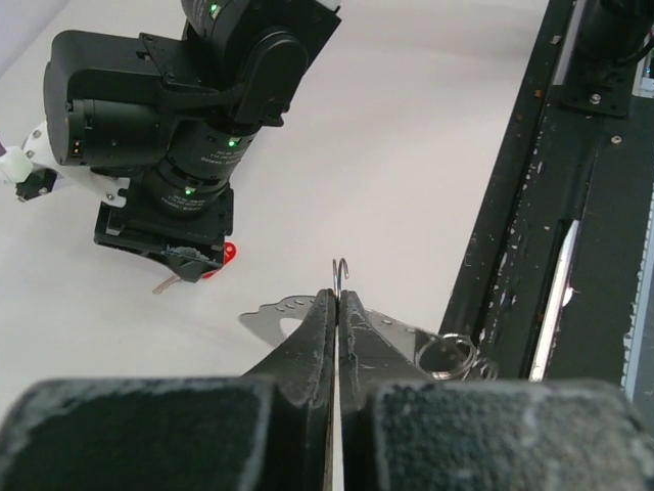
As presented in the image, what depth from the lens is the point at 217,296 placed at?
0.453 meters

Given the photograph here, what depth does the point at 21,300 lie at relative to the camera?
48.9 centimetres

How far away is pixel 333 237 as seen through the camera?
0.460 meters

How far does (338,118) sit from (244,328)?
0.885ft

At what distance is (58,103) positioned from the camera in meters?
0.229

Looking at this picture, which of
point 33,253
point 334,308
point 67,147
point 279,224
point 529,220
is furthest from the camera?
point 33,253

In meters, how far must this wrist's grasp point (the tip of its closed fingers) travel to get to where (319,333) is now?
0.047

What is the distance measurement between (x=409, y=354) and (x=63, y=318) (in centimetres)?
36.2

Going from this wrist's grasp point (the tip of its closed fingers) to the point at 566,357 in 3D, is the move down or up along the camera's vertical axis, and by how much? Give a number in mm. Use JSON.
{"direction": "down", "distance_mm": 79}

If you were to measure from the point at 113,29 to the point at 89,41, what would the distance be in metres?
0.525

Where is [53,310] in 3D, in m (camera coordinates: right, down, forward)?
(-0.292, 0.070, 0.477)

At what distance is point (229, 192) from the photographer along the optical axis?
38.9 centimetres

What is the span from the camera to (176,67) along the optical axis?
0.819 feet

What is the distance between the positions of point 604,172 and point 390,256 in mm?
237

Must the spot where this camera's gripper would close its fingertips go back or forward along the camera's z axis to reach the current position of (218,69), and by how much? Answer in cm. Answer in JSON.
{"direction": "forward", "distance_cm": 9.4}

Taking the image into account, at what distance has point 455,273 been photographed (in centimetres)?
42.6

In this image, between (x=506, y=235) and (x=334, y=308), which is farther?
(x=506, y=235)

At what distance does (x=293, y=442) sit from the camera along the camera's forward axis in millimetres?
49

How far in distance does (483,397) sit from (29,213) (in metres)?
0.630

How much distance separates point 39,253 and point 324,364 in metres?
0.539

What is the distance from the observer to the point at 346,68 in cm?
55.9

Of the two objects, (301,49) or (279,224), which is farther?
(279,224)

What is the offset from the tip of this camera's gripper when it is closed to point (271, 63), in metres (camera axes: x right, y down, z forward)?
(-0.033, -0.115, 0.086)

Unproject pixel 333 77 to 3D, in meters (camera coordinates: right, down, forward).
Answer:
(0.009, -0.213, 0.557)

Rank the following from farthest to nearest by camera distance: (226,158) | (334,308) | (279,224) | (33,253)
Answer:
(33,253), (279,224), (226,158), (334,308)

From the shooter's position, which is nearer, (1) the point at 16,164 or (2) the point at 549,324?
(1) the point at 16,164

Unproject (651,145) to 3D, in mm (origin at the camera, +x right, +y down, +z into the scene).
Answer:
(338, -104, 442)
